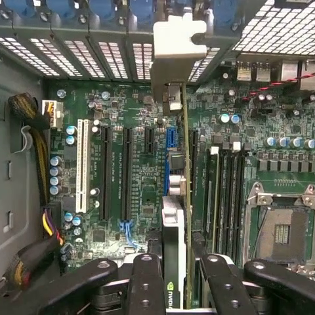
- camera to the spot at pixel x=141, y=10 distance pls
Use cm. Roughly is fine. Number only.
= 13
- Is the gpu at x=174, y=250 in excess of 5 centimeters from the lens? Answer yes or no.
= yes
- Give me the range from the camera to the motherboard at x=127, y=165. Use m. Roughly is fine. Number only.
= 0.25
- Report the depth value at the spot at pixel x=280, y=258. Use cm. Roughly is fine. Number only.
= 25
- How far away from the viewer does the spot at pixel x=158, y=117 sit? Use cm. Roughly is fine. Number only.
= 25
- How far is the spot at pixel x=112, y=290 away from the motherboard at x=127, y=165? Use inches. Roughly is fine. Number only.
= 6
